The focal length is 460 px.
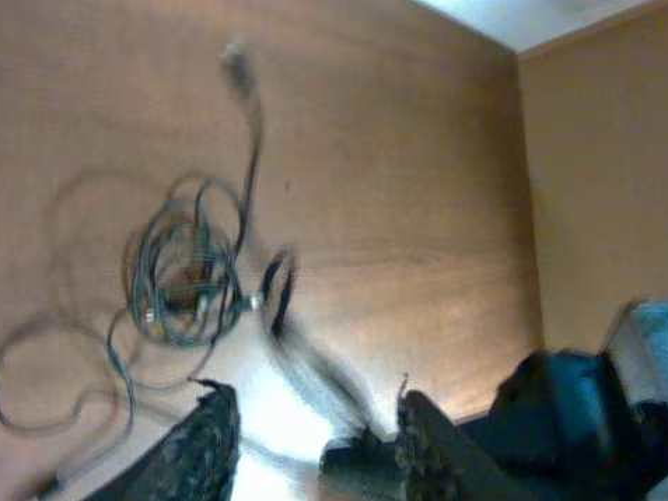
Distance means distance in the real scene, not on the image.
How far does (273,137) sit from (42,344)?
0.30 m

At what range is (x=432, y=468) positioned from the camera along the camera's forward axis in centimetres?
7.5

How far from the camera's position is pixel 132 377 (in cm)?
38.3

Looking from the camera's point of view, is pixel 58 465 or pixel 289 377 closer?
pixel 58 465

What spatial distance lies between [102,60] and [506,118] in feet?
2.51

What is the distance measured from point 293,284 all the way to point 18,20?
33.6 cm

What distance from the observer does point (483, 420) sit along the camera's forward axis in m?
0.16

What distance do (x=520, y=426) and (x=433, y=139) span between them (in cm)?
62.5

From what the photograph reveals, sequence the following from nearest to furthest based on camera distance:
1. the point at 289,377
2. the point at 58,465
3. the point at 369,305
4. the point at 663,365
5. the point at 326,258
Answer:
the point at 663,365, the point at 58,465, the point at 289,377, the point at 326,258, the point at 369,305

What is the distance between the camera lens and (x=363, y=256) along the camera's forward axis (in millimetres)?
595

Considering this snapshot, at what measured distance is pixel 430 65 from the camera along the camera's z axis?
737mm

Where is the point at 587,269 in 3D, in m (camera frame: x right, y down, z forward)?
(0.503, 0.038, 0.903)

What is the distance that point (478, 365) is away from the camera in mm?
780

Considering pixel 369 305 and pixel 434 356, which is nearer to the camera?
pixel 369 305

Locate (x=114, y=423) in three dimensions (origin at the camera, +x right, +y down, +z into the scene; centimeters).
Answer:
(-18.2, 14.3, 37.1)

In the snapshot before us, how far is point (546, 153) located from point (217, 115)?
29.36 inches

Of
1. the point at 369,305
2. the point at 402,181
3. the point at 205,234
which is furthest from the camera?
the point at 402,181

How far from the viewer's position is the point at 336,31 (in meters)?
0.59

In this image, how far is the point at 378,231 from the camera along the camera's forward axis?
61.8 centimetres

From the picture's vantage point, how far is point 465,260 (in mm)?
771

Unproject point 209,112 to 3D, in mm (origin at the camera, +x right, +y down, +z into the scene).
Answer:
(-124, -137, 451)

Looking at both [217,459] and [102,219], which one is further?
[102,219]

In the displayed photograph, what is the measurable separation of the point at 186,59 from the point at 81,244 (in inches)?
8.05
